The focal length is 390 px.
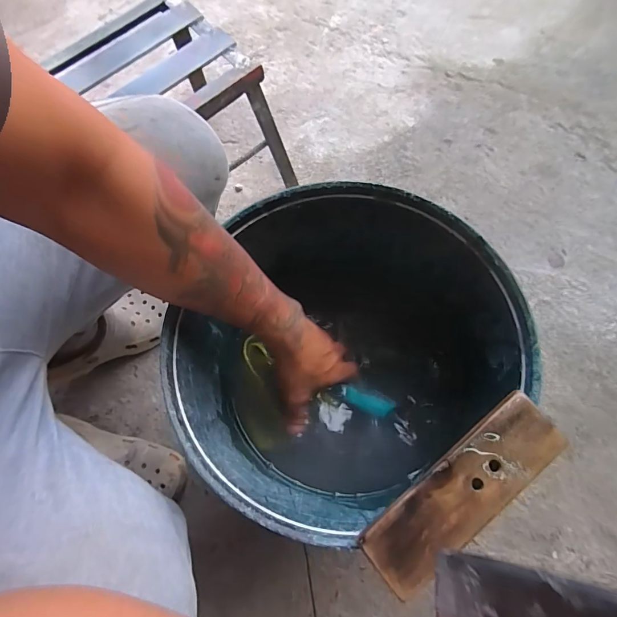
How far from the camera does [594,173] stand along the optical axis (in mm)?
719

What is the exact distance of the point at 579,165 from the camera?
0.72 meters

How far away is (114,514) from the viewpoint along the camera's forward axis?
0.923 ft

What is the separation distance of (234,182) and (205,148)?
410mm

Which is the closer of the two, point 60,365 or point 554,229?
point 60,365

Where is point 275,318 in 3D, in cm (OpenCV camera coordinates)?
(-3.0, 0.9, 35.1)

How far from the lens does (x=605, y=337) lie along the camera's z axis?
614 millimetres

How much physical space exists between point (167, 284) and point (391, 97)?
0.74 metres

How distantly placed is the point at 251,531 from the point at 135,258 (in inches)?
19.38

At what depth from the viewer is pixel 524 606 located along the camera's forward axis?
0.584ft

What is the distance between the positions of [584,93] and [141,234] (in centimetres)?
93.9

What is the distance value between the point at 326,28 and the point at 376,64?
0.16 m

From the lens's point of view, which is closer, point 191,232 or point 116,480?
point 191,232

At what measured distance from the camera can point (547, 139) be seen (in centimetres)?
75.0

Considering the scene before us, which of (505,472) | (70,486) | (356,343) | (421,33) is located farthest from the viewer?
(421,33)

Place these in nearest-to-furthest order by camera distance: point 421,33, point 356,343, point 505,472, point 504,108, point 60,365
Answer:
point 505,472, point 356,343, point 60,365, point 504,108, point 421,33

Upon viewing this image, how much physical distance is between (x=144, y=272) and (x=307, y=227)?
19.5 cm

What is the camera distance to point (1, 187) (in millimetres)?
213

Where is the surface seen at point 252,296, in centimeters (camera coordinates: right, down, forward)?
(-4.7, -1.0, 32.9)

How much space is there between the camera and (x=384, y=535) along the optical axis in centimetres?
25.1

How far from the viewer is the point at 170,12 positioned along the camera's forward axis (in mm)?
594

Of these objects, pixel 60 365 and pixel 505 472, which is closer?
pixel 505 472

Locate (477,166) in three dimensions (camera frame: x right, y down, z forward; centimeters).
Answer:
(32.0, -26.8, 73.5)
